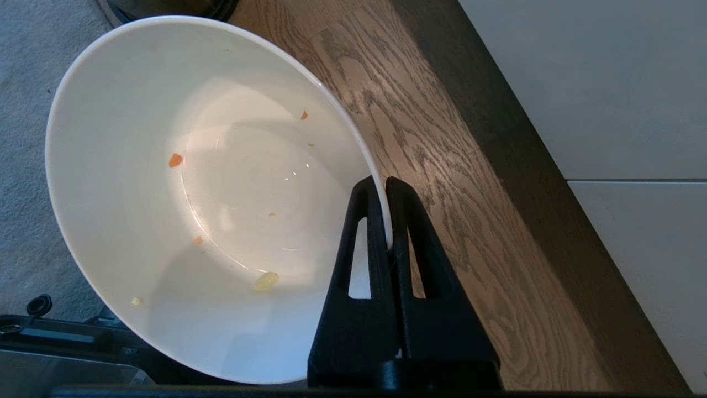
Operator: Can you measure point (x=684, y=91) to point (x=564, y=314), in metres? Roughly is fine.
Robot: Looks like 0.47 m.
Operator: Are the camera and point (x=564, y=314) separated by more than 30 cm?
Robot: Yes
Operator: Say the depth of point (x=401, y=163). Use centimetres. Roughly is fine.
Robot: 61 cm or so.
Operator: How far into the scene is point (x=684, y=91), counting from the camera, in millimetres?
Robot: 269 mm, roughly.
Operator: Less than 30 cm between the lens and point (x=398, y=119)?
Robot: No
